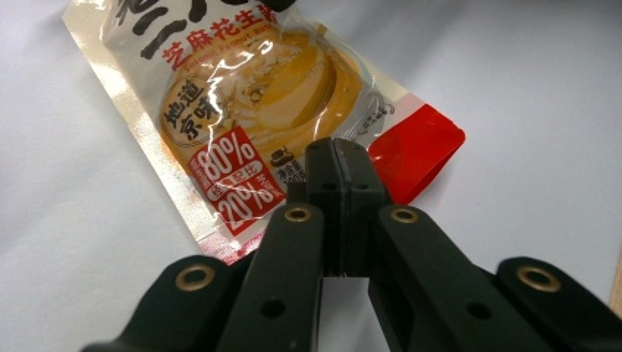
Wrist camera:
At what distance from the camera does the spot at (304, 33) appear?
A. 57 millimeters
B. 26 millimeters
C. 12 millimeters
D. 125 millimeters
D
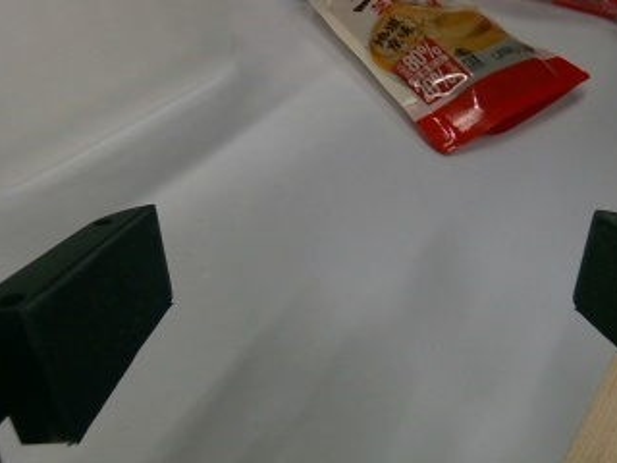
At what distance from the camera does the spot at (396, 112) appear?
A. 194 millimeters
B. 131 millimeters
A
